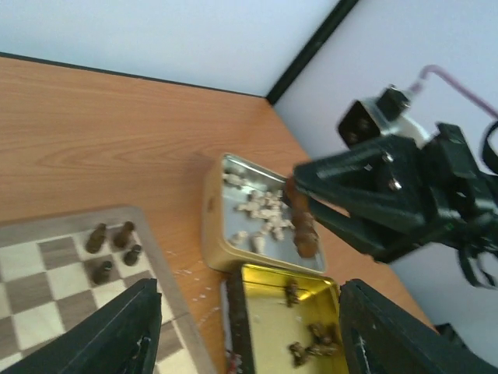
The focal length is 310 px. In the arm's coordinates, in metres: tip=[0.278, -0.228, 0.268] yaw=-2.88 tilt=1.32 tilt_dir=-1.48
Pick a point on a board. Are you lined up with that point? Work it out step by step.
Board: pixel (49, 292)
Where the gripper would land if it went straight down: below the picture
Offset right in the picture ≈ -0.061 m
Offset up in the picture ≈ 0.088 m
Picture right, in the arm's axes = (cos(yaw), sin(yaw)) = (cos(-2.88), sin(-2.88)) = (-0.966, -0.259)
Picture up, in the arm's axes = (-sin(yaw), cos(yaw)) = (0.259, -0.966)
Move = offset right · picture right + offset up · picture up = -0.061 · (-0.966, -0.259) + 0.088 · (0.259, -0.966) = (0.082, -0.069) m
New position = tip + move = (0.278, -0.228) + (0.082, -0.069) = (0.360, -0.297) m
Length of the move = √(0.082² + (-0.069)²) = 0.107 m
Lined up (within 0.02 m)? 0.107 ≥ 0.02, so no
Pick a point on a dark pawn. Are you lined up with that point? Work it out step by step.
Dark pawn: pixel (97, 237)
Where the gripper would land if it went straight down: below the picture
Offset right in the picture ≈ -0.045 m
Offset up in the picture ≈ 0.141 m
Picture right, in the arm's axes = (cos(yaw), sin(yaw)) = (cos(-2.88), sin(-2.88)) = (-0.966, -0.259)
Picture up, in the arm's axes = (-sin(yaw), cos(yaw)) = (0.259, -0.966)
Move = offset right · picture right + offset up · picture up = -0.045 · (-0.966, -0.259) + 0.141 · (0.259, -0.966) = (0.080, -0.125) m
New position = tip + move = (0.278, -0.228) + (0.080, -0.125) = (0.358, -0.353) m
Length of the move = √(0.080² + (-0.125)²) = 0.148 m
Lined up (within 0.02 m)? 0.148 ≥ 0.02, so no
